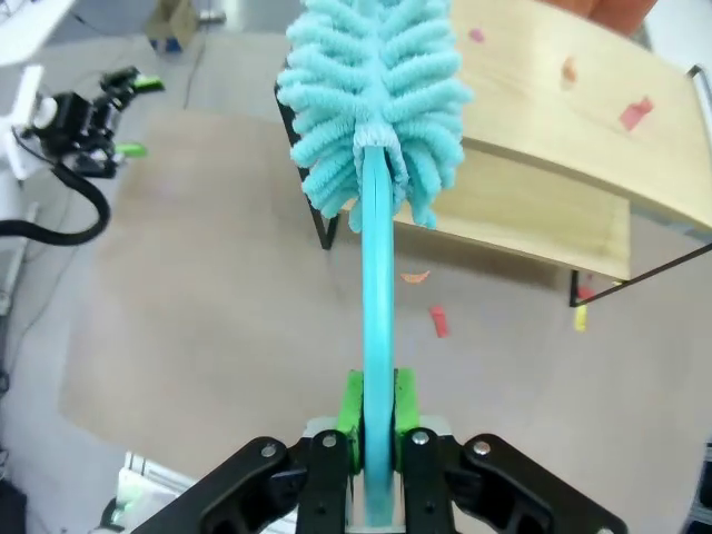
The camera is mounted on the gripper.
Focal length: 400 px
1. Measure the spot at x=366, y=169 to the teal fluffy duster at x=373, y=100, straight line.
2.2 centimeters
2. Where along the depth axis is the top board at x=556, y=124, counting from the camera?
26.4 centimeters
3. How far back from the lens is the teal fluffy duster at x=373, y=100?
11.6 centimeters
